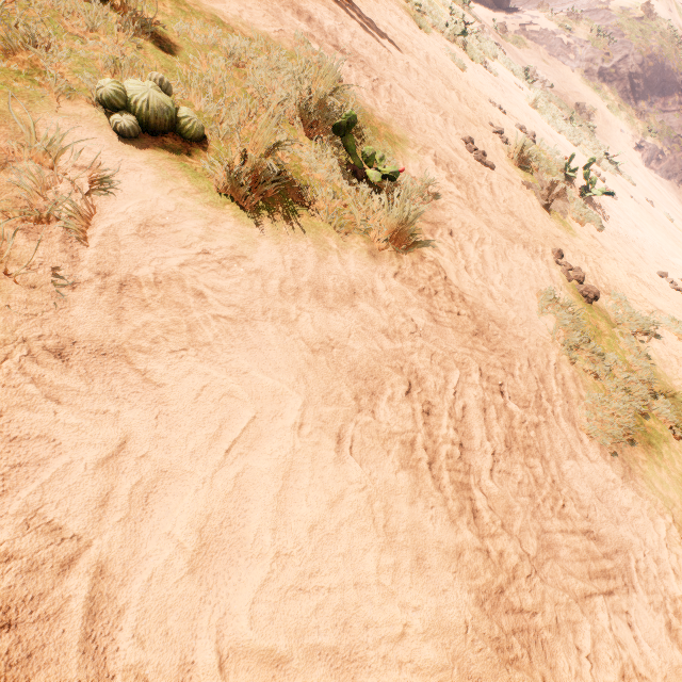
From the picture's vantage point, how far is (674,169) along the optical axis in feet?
82.7

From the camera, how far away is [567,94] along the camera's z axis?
1912cm

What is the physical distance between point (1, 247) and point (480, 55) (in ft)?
44.7

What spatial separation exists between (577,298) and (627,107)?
30.5 meters

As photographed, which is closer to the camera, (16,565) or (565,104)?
(16,565)

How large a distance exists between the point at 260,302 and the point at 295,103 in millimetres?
2073

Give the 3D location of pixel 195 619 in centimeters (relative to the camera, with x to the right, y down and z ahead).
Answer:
(-44, 85, 104)

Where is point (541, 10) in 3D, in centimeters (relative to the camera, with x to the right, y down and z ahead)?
(1395, -2298, 2369)

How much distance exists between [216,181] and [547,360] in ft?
9.42

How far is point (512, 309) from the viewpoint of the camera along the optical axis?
10.0ft

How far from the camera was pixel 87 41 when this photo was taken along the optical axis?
200 centimetres

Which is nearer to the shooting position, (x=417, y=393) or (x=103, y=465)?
(x=103, y=465)

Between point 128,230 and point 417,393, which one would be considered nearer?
point 128,230

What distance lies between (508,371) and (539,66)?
26.8 meters

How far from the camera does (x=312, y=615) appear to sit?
1.18 metres

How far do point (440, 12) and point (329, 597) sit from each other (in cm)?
1607

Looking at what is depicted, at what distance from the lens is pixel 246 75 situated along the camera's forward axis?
2.86 meters

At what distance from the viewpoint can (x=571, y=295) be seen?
4059mm

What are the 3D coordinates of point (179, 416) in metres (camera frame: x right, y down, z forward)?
(-0.61, 0.28, 1.29)

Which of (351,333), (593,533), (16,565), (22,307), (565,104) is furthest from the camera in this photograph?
(565,104)

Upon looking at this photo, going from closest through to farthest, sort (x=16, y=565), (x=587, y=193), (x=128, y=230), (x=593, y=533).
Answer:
(x=16, y=565) → (x=128, y=230) → (x=593, y=533) → (x=587, y=193)

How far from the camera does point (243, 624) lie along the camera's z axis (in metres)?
1.06

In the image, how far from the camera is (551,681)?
1488 millimetres
